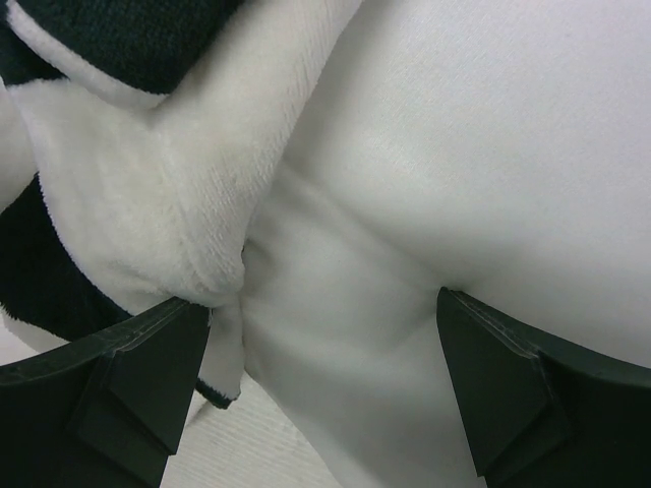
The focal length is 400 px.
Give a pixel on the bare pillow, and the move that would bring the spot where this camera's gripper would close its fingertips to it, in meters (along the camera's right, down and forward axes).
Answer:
[458, 153], offset (0.045, -0.046, -0.026)

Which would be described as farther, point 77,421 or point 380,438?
point 380,438

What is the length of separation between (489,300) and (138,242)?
115mm

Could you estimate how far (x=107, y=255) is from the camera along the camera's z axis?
12.7 centimetres

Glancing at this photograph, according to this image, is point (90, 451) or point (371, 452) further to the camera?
point (371, 452)

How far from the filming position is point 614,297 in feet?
0.400

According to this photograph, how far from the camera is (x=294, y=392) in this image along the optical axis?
0.553 ft

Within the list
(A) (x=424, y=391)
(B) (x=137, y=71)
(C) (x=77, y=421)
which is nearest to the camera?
(C) (x=77, y=421)

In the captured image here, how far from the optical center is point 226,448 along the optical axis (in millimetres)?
309

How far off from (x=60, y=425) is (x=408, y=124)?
4.48 inches

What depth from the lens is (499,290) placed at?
0.133 meters

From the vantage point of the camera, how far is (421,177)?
0.412 feet

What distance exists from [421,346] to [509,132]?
0.080 metres

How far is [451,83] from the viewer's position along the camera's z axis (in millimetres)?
121

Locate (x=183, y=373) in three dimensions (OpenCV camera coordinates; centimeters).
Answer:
(-4.4, 4.1, 12.5)

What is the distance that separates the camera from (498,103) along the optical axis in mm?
120

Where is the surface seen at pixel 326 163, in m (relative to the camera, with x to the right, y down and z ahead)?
(0.001, -0.026, 0.132)

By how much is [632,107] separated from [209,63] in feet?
0.398
